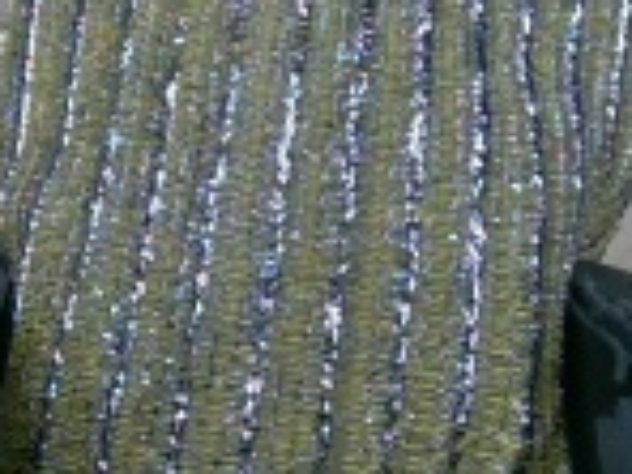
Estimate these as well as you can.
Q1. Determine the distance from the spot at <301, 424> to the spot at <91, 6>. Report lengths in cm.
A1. They're about 5.0 centimeters apart.

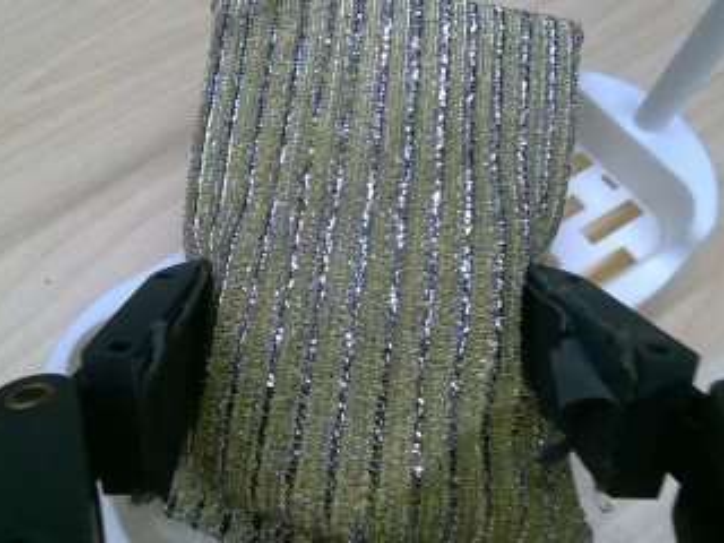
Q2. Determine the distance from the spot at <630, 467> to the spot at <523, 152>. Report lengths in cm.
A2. They're about 5.7 centimeters apart.

